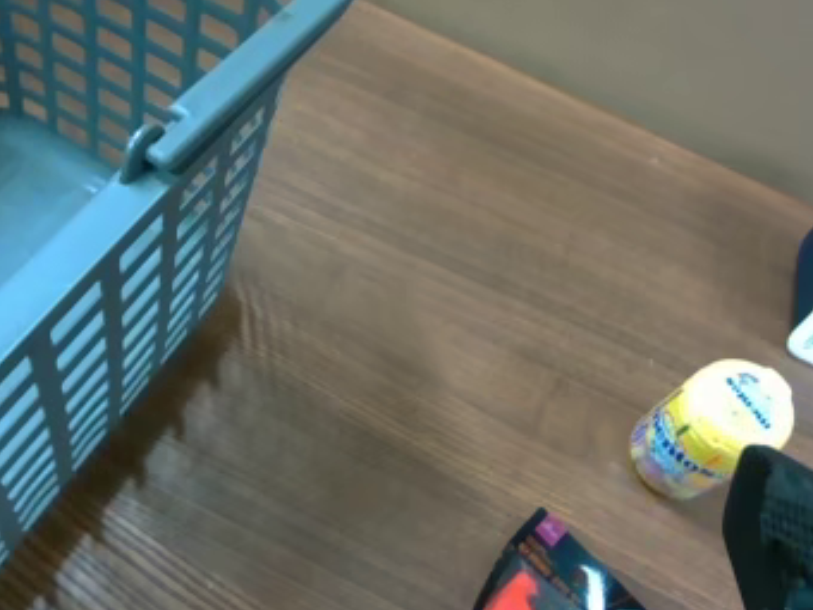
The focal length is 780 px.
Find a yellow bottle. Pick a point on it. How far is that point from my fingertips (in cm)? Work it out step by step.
Where the fingertips would meet: at (333, 491), depth ≈ 9.5 cm
Yellow bottle: at (725, 415), depth ≈ 43.1 cm
Forward = object depth - fingertip depth = 43.1 - 9.5 = 33.6 cm
Right of the fingertips ≈ 21.6 cm
Down from the fingertips ≈ 7.7 cm
Total distance = √(forward² + right² + down²) = √(33.6² + 21.6² + 7.7²) = 40.7 cm
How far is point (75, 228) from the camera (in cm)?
21.8
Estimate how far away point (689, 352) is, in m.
0.565
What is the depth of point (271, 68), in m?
0.262
